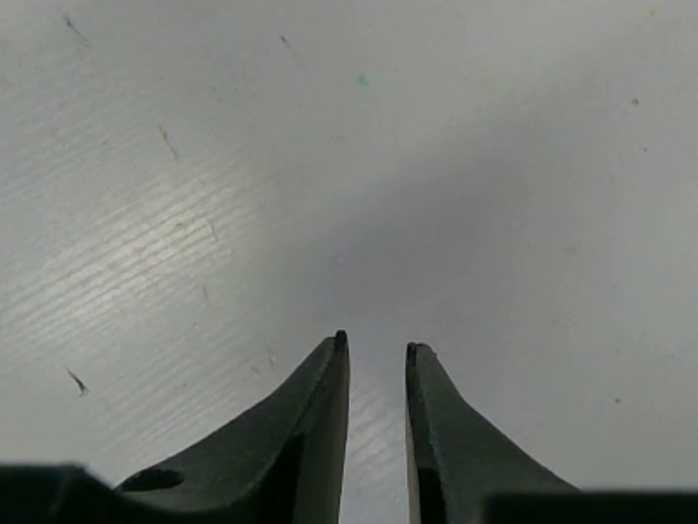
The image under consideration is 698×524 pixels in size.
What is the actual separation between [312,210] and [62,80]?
0.113 meters

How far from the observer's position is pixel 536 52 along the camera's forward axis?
1.022 ft

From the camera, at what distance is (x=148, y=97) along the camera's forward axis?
293 millimetres

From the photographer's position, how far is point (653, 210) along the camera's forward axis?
32.0cm

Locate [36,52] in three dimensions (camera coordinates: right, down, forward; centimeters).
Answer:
(-12.5, -8.4, 28.8)

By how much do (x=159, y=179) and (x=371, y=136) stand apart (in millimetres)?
91

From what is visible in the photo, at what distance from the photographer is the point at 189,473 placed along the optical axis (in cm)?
7.9

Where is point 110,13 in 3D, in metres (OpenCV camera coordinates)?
(-0.097, -0.101, 0.291)

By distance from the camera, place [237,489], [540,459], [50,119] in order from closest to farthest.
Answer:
[237,489]
[50,119]
[540,459]

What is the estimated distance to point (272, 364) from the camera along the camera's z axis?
0.301m

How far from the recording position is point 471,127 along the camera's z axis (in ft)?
1.013

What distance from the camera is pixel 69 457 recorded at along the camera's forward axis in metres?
0.293

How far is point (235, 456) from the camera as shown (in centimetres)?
8.6

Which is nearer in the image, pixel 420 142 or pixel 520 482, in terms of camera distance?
pixel 520 482

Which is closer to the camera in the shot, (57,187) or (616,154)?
(57,187)

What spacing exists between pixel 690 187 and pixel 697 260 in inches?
1.39

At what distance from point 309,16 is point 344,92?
1.39 inches

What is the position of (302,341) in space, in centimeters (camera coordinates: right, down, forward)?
(-2.0, 3.5, 30.3)

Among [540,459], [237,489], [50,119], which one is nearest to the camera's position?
[237,489]

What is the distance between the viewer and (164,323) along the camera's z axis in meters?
0.296

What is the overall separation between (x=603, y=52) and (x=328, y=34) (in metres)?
0.129

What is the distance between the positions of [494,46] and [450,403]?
0.796 feet

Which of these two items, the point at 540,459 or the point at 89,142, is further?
the point at 540,459
